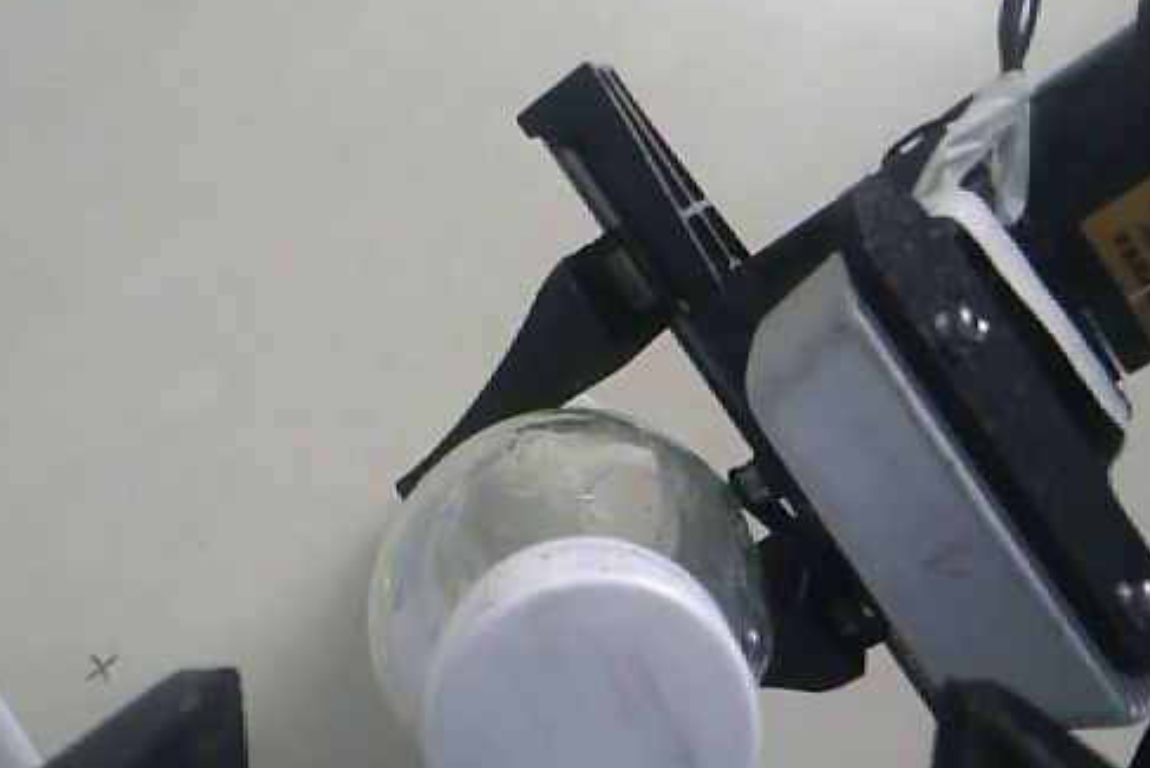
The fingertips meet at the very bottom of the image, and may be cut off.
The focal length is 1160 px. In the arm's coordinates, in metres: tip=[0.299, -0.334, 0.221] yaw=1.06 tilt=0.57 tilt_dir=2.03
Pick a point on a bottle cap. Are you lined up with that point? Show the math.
Bottle cap: pixel (591, 743)
Spot straight below the gripper: (603, 759)
Error right in the image ≈ -0.001 m
Error up in the image ≈ 0.002 m
Image right, in the arm's axes = (cos(yaw), sin(yaw)) = (cos(1.06), sin(1.06)) = (0.489, 0.872)
Image up, in the arm's axes = (-sin(yaw), cos(yaw)) = (-0.872, 0.489)
Move = error right * image right + error up * image up = -0.001 * (0.489, 0.872) + 0.002 * (-0.872, 0.489) = (-0.002, 0.000) m
Target = tip + move = (0.299, -0.334) + (-0.002, 0.000) = (0.297, -0.334) m
Length of the move = sqrt((-0.002)^2 + 0.000^2) = 0.002 m
Lined up (within 0.02 m)? 0.002 < 0.02, so yes
